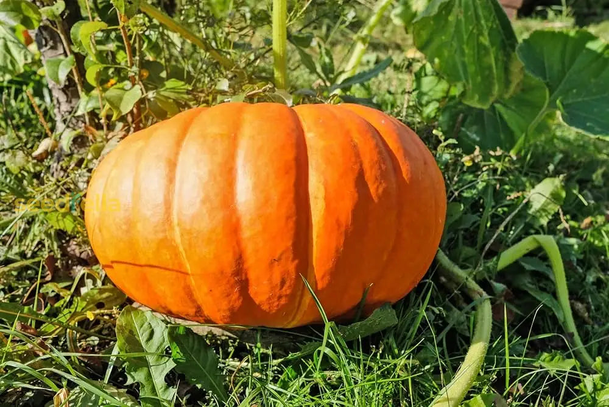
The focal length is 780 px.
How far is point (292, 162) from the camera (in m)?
0.798
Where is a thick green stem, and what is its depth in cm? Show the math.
Pixel: (558, 281)
Edge pixels: (525, 238), (593, 363)
Apparent size = √((593 - 525)² + (363 - 238)²) = 142 px
Real size ≈ 17.7 cm
Distance from the camera = focal length × real size / apparent size = 780 × 17.7 / 142 = 97.2 cm
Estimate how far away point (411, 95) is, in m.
1.247
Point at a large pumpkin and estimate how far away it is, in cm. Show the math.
Pixel: (267, 213)
Edge pixels: (87, 220), (445, 203)
Apparent size = √((445 - 87)² + (220 - 203)²) = 358 px
Real size ≈ 37.1 cm
Distance from the camera = focal length × real size / apparent size = 780 × 37.1 / 358 = 80.8 cm
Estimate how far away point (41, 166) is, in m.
1.051
